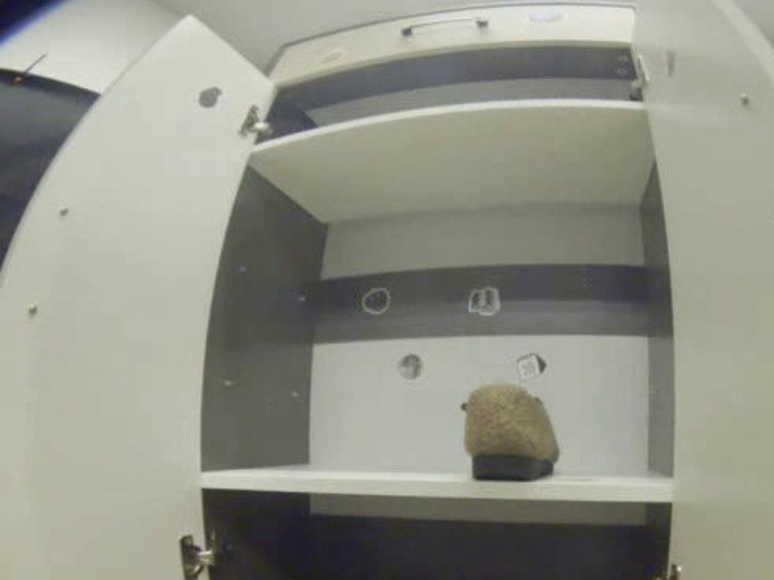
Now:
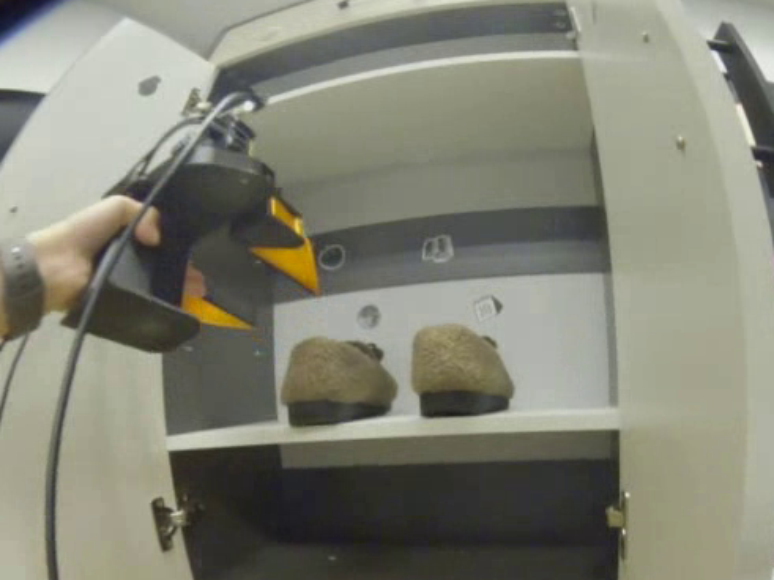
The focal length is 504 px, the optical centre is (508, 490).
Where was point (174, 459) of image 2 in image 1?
[205, 496]
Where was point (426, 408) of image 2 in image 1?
[478, 471]
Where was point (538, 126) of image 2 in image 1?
[593, 179]
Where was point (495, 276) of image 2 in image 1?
[541, 334]
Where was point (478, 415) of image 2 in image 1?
[530, 480]
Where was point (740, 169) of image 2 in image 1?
out of view
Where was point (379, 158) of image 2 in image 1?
[431, 203]
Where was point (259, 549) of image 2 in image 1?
out of view
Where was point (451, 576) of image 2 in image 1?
out of view
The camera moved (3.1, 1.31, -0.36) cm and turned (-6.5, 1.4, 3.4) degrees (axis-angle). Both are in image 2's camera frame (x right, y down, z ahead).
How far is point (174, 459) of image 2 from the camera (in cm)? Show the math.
Match in image 1: (205, 496)
Lens distortion: too large to triangulate
Depth ≈ 46.3 cm
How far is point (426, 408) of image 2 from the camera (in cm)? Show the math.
Match in image 1: (478, 471)
Lens distortion: too large to triangulate
Depth ≈ 40.1 cm
